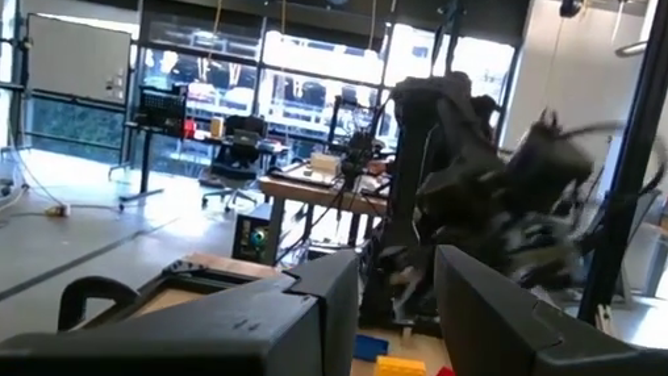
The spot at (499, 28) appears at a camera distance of 15.1 feet.
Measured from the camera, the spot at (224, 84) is 15.1 feet away.
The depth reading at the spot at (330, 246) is 9.7 feet.
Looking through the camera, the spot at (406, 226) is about 2.2 feet away.
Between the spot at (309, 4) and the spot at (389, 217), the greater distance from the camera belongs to the spot at (309, 4).
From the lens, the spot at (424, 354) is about 2.1 feet away.
